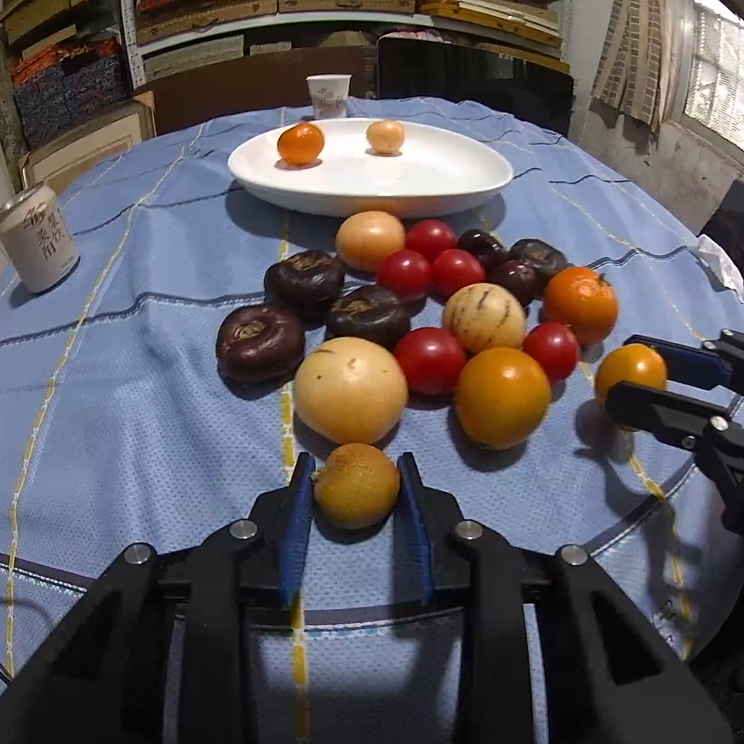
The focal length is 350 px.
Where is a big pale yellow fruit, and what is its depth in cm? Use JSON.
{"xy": [352, 390], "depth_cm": 12.1}
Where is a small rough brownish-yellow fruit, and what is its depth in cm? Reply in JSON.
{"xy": [357, 482], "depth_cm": 10.6}
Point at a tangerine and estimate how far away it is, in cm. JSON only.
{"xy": [300, 142], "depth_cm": 27.5}
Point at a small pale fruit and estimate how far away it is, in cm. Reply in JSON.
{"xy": [386, 136], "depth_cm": 30.2}
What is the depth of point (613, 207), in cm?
29.4
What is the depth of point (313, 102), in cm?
44.8
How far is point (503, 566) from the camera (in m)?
0.064
